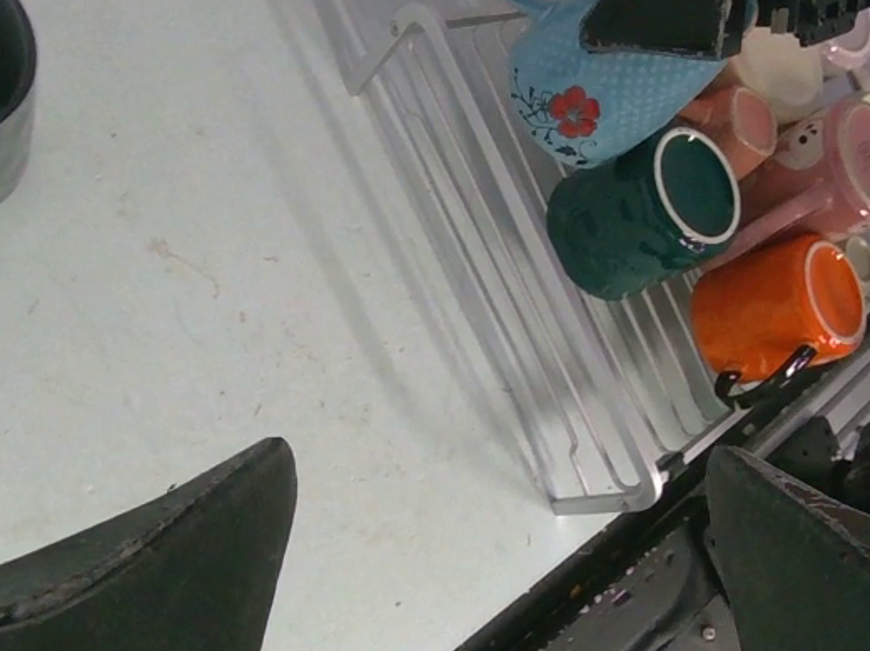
**Question:** Scanning the photo from its right edge to its left, does the centre come before or after the pink mug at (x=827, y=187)?
**Answer:** after

**Question:** If you sort the pink mug and the dark teal cup at (x=640, y=216) by x ascending, which is at index 0, the pink mug or the dark teal cup at (x=640, y=216)?
**Answer:** the dark teal cup

**Question:** If the dark teal cup at (x=640, y=216) is handed over to where the orange cup at (x=778, y=301) sits, which way does it travel in the image, right or left?
**Answer:** right

